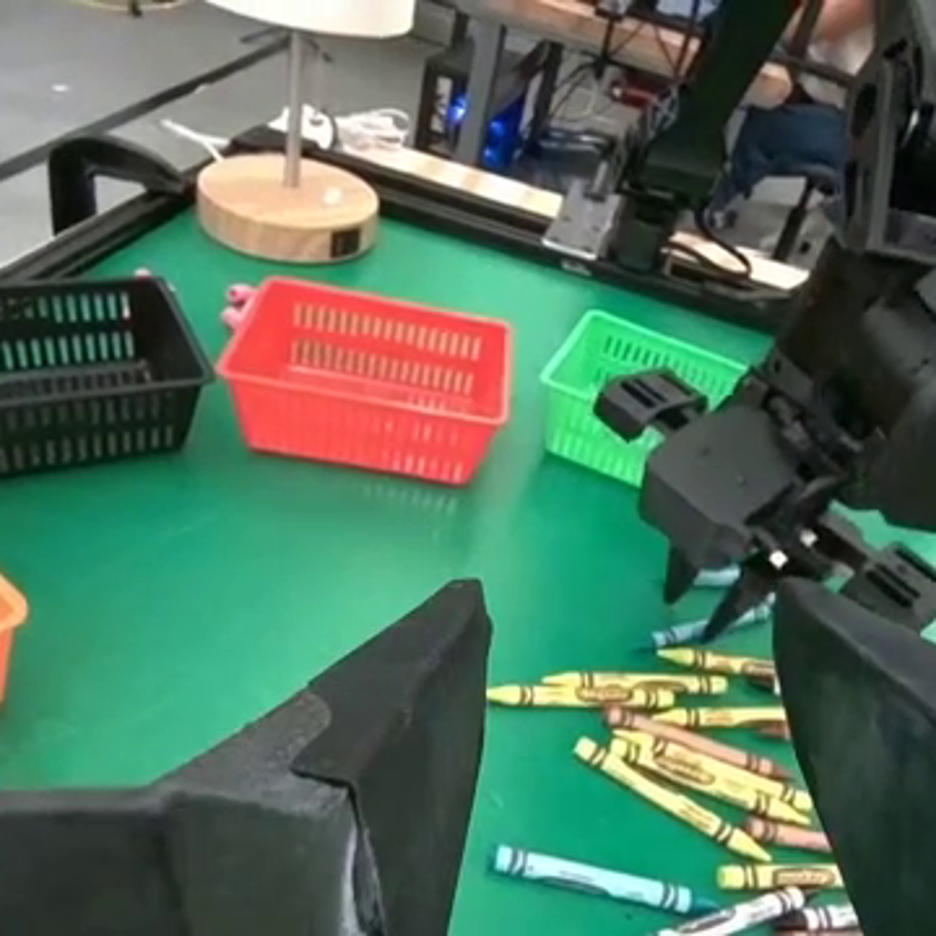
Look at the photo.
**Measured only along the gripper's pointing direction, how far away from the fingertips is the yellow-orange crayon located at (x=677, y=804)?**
7.6 inches

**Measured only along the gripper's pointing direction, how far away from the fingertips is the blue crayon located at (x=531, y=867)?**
6.0 inches

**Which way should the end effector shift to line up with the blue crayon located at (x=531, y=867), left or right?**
left

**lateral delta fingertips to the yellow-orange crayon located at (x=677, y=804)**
1.7 inches right

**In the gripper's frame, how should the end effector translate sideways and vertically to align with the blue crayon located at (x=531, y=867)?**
0.7 inches left; 7.6 inches down

